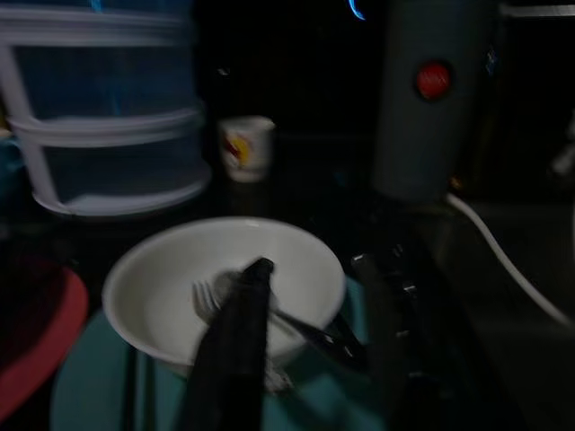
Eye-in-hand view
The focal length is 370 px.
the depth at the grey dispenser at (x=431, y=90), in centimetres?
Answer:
42.1 cm.
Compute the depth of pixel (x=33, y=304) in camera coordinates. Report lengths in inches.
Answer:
11.2 in.
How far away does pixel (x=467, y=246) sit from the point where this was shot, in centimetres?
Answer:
45.3 cm.
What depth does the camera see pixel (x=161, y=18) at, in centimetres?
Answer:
38.7 cm.
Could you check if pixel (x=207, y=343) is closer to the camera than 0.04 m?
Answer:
No.
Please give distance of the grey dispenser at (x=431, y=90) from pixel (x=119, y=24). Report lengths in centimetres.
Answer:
34.5 cm.
